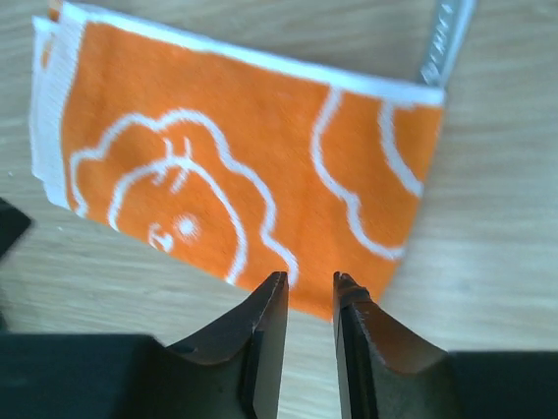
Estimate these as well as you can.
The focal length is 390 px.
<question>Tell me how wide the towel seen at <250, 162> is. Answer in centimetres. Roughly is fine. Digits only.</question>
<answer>13</answer>
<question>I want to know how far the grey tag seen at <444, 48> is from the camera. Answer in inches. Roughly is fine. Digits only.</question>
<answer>7</answer>
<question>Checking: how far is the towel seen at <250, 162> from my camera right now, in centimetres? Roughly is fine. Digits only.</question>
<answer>21</answer>
